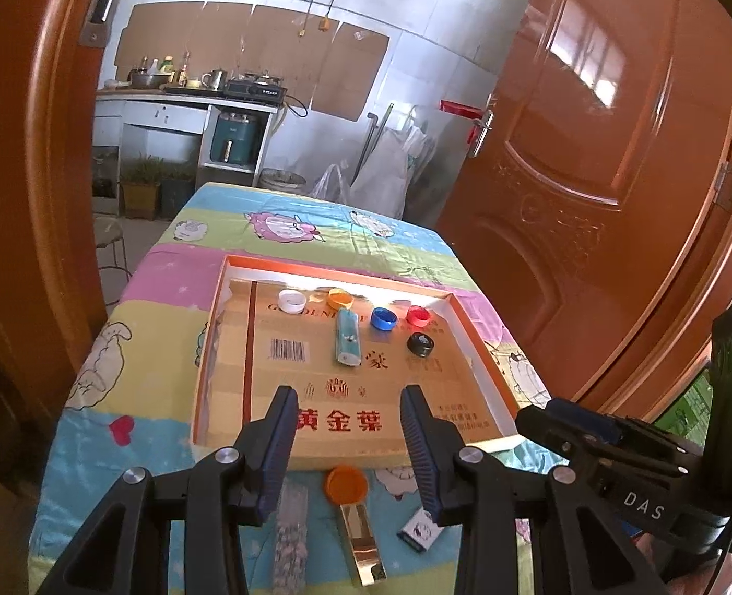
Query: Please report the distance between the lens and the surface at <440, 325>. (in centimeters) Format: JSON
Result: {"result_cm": 41.2}
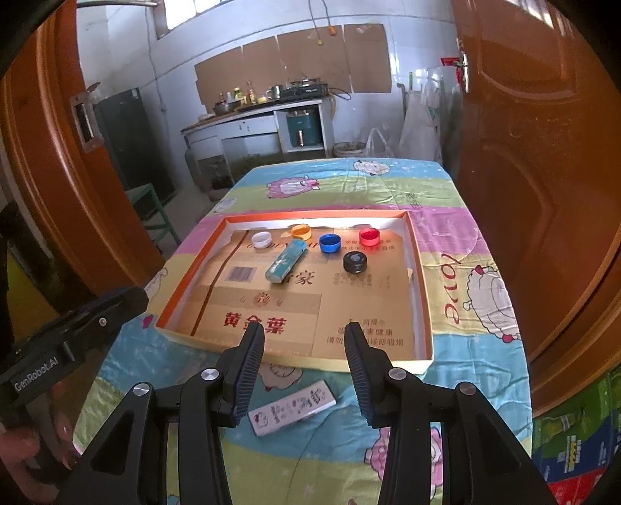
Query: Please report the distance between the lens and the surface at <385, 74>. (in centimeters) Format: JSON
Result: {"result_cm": 140.3}
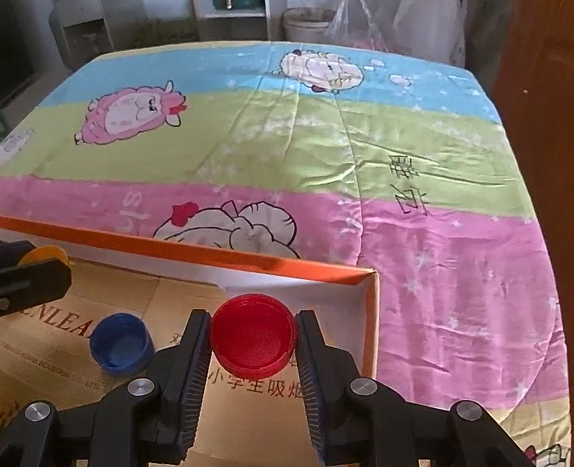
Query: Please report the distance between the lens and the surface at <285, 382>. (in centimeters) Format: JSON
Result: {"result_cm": 14.7}
